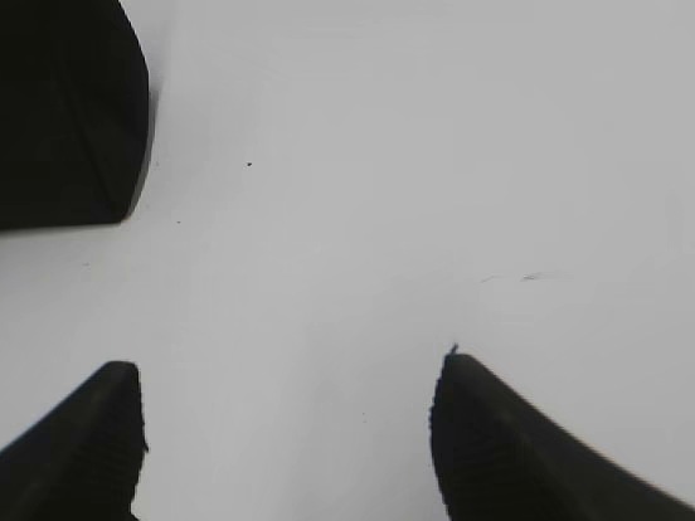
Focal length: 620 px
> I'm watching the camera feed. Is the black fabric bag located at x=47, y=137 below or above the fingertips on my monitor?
The black fabric bag located at x=47, y=137 appears above the fingertips in the picture.
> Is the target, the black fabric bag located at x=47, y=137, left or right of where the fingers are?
The black fabric bag located at x=47, y=137 is positioned to the gripper's left.
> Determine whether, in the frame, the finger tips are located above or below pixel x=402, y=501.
The finger tips appear above pixel x=402, y=501 in the frame.
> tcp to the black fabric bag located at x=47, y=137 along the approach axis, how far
For the fingertips to be even with the black fabric bag located at x=47, y=137, the arm must advance 10.6 in.
